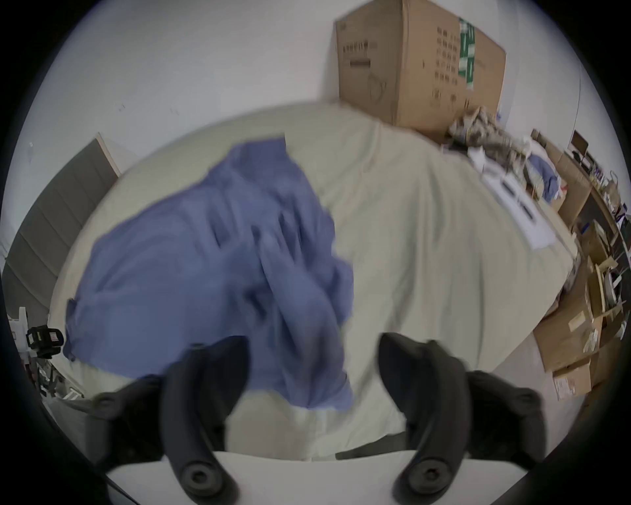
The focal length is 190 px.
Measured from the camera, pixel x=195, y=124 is 668 mm away.
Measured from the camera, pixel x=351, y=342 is 160 mm away.
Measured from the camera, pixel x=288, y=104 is 720 mm away.
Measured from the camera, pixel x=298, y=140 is 394 mm away.
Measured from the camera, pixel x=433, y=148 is 416 mm away.
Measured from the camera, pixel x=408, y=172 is 318 mm away.
